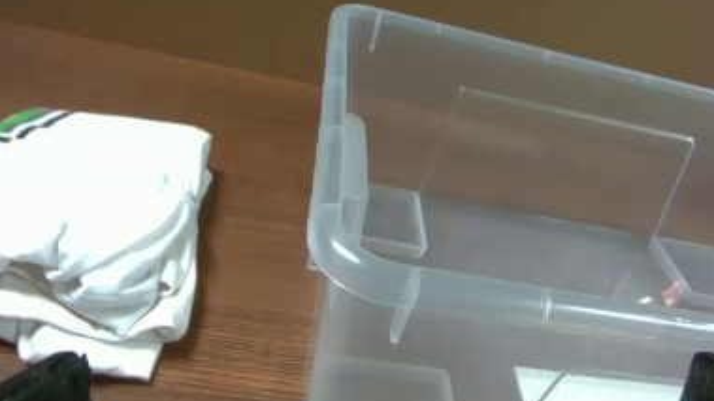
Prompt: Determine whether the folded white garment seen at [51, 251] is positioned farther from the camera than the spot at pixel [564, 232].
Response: no

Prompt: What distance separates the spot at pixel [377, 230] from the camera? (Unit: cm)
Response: 42.3 cm

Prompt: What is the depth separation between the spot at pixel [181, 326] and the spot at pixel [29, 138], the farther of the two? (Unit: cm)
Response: 6.3 cm

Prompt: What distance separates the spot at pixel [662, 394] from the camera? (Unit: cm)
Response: 25.3 cm

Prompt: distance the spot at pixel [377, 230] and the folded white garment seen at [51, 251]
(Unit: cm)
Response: 20.6 cm

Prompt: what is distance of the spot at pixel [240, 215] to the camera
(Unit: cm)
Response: 41.4 cm

